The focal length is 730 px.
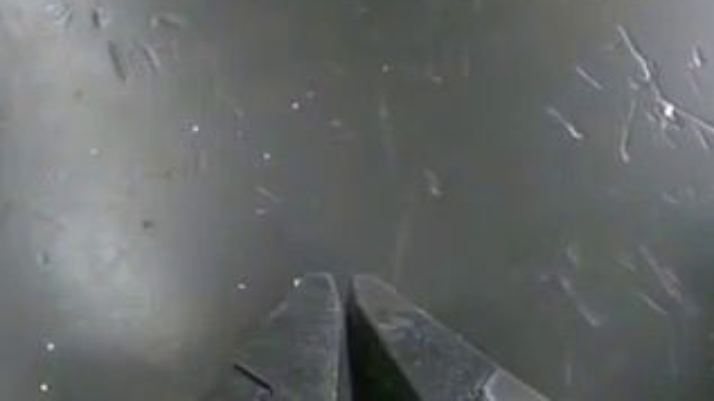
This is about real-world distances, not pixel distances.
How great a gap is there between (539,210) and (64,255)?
0.377 ft

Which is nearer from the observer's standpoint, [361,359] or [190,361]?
[361,359]

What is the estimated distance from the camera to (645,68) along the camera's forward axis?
0.193 m

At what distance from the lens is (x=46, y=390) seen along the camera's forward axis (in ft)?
0.535

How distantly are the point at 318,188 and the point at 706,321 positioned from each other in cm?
9.8

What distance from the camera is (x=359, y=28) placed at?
0.611ft

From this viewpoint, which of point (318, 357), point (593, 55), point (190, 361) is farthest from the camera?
point (593, 55)

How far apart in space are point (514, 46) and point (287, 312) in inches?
4.84

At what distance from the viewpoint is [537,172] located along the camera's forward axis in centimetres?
18.5

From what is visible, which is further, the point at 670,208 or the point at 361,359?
the point at 670,208

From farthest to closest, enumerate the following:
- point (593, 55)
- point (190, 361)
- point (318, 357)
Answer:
point (593, 55) > point (190, 361) > point (318, 357)

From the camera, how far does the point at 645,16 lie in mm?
196

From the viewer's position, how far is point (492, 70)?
18.8 centimetres

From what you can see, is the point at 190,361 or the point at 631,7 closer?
the point at 190,361

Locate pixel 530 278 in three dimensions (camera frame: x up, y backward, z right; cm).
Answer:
(-1.8, -18.1, 4.1)

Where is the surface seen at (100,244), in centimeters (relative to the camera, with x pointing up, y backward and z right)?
(-1.0, -17.0, -6.1)

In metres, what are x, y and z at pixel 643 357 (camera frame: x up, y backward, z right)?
(-0.037, -0.181, 0.067)

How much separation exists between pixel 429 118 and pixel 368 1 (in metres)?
0.034

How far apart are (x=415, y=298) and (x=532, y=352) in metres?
0.030

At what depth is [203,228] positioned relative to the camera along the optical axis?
17.3 centimetres

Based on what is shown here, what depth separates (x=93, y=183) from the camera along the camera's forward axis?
172 millimetres

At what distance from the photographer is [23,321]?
0.165 metres
